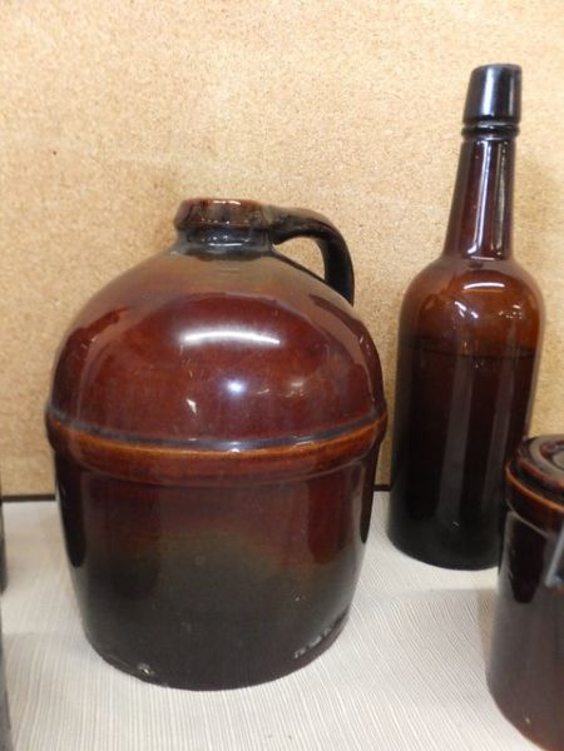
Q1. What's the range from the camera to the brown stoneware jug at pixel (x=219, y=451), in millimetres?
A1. It's about 505 millimetres away.

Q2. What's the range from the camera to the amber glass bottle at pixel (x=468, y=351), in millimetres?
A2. It's about 631 millimetres away.

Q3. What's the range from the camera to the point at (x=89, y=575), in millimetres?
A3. It's about 551 millimetres away.

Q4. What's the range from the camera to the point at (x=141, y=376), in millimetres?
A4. It's about 509 millimetres away.

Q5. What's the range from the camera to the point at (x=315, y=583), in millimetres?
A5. It's about 550 millimetres away.

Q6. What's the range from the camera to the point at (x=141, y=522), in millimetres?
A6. It's about 523 millimetres away.

